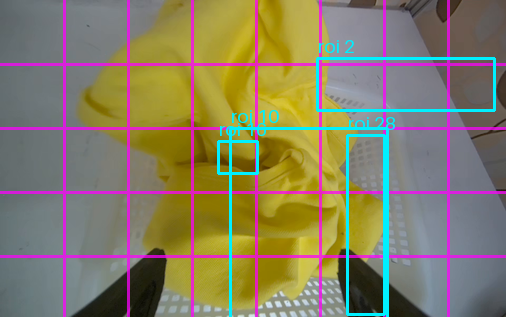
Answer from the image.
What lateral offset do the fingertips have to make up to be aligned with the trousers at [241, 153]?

Left 1.2 centimeters

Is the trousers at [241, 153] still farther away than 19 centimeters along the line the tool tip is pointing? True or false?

False

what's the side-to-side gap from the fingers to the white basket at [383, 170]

Right 19.6 centimeters

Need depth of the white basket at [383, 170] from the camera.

Around 26.3 centimeters

